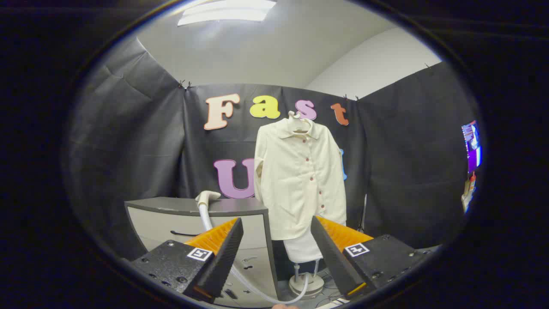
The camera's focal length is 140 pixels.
Locate a grey cabinet with one point. x=188, y=208
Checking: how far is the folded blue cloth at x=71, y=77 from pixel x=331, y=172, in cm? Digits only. not visible
